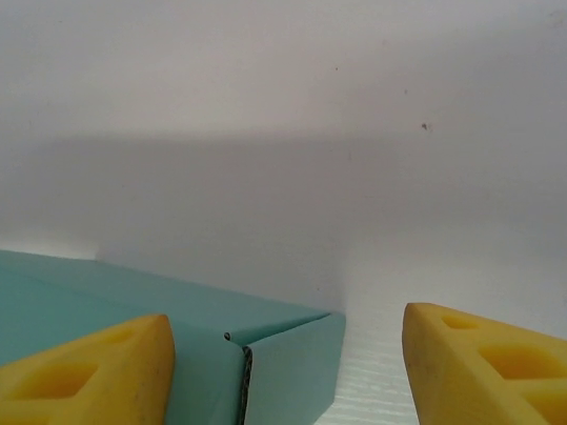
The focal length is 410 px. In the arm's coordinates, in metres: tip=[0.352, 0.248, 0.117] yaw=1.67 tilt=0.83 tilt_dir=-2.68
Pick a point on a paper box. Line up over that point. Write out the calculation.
Paper box: pixel (258, 359)
Going straight down, the gripper lands at: (360, 314)
Gap right in the image ≈ -0.010 m
Gap up in the image ≈ -0.008 m
Image right, in the arm's axes = (cos(yaw), sin(yaw)) = (cos(1.67), sin(1.67)) = (-0.099, 0.995)
Image up, in the arm's axes = (-sin(yaw), cos(yaw)) = (-0.995, -0.099)
Move = gap right · image right + gap up · image up = -0.010 · (-0.099, 0.995) + (-0.008) · (-0.995, -0.099) = (0.009, -0.009) m
Target = tip + move = (0.352, 0.248) + (0.009, -0.009) = (0.361, 0.239) m
Length of the move = √(0.009² + (-0.009)²) = 0.013 m
Already lined up (within 0.02 m)? 0.013 < 0.02, so yes
